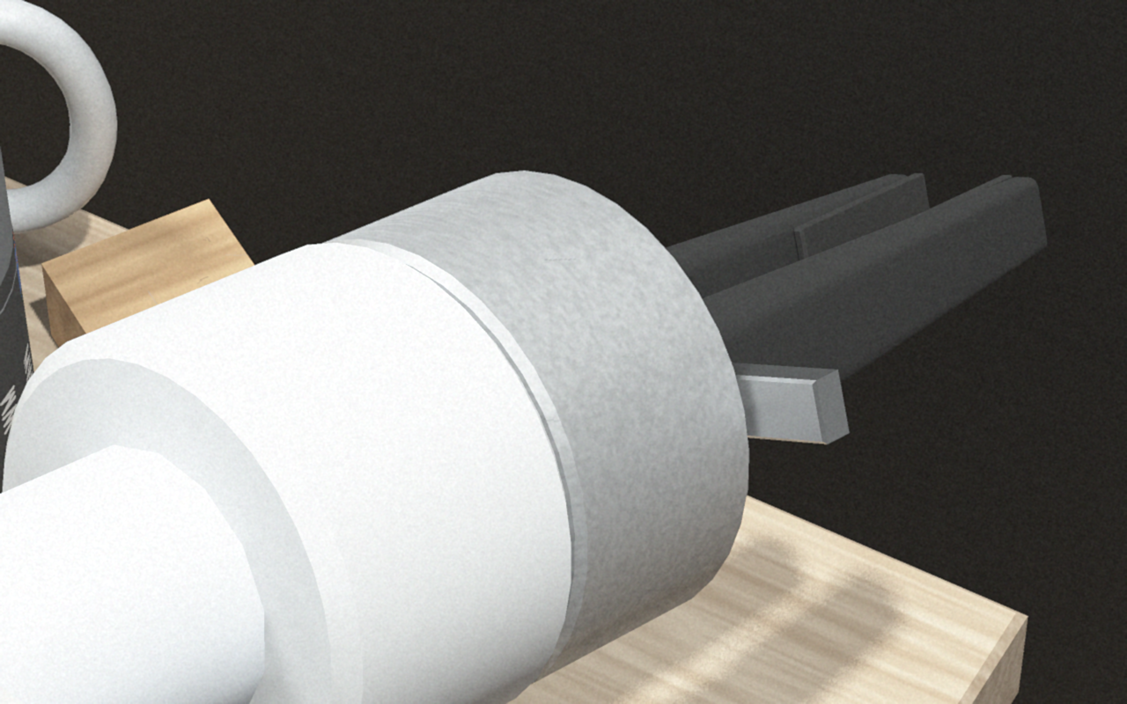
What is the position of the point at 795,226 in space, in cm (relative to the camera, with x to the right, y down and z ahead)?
(3.9, -2.1, 68.7)

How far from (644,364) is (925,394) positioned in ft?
2.622

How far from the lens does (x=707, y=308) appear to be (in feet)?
2.057

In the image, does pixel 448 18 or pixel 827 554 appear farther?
pixel 448 18

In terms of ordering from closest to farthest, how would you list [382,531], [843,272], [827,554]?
[382,531], [843,272], [827,554]

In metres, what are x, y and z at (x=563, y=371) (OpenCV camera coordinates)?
(0.000, 0.003, 0.588)

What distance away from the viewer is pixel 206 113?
1.493m

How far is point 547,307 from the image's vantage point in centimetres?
59.2

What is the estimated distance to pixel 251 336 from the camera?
568 mm

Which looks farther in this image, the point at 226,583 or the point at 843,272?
the point at 843,272

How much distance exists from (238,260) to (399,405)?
33.4cm

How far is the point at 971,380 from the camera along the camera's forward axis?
137.1 centimetres

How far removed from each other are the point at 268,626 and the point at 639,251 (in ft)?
0.280

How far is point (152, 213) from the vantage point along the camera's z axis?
61.11 inches

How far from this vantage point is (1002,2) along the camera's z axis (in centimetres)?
124.7

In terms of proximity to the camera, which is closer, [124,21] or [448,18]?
[448,18]

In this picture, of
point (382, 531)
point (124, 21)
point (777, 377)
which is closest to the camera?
point (382, 531)

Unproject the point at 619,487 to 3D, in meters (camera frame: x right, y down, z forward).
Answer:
(0.008, 0.019, 0.592)

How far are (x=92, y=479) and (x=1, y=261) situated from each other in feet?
0.687

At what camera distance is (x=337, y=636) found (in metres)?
0.556

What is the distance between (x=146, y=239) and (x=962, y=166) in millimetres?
458

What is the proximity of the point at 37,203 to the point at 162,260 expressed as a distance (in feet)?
0.099

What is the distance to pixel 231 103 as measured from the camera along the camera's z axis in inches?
58.30
